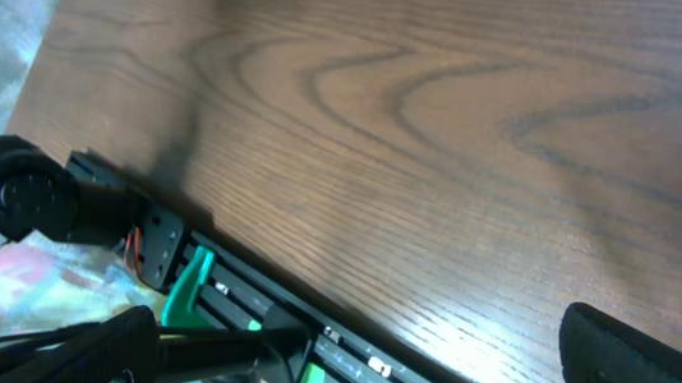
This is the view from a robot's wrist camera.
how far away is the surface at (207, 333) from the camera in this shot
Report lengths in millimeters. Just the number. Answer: 253
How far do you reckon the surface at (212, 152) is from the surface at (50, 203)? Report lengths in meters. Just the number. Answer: 0.146
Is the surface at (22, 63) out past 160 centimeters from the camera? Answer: Nope.
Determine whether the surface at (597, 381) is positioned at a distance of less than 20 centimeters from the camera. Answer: Yep.
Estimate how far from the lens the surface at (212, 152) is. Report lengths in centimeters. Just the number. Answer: 43.3
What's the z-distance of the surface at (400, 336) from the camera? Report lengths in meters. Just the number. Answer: 0.279
